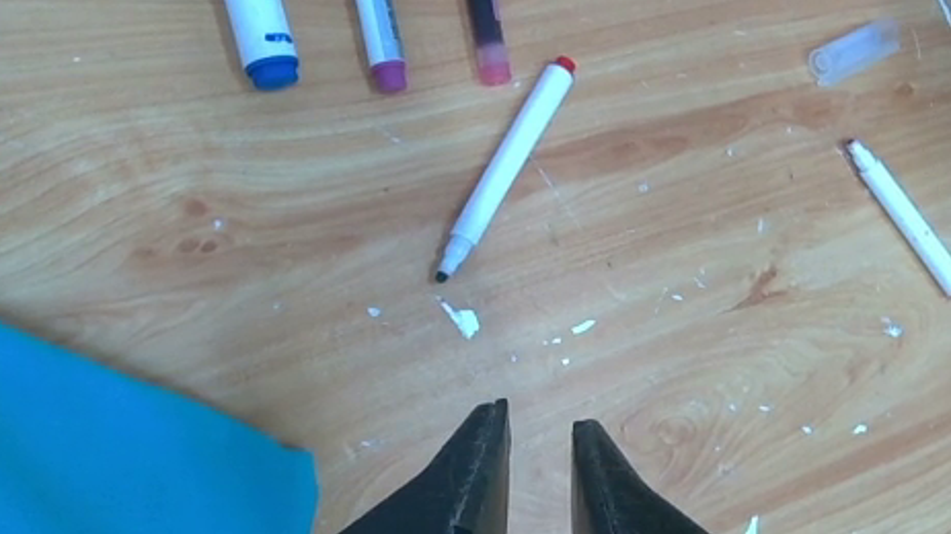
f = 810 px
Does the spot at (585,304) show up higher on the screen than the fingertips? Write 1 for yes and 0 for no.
1.
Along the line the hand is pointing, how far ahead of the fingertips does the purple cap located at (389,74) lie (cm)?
It's 13.0 cm.
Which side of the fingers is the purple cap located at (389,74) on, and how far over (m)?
Something like 0.048 m left.
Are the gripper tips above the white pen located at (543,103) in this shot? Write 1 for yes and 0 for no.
0.
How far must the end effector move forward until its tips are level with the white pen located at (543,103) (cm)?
14.1 cm from the fingertips.
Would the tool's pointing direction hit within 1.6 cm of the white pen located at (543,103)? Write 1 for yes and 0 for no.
0
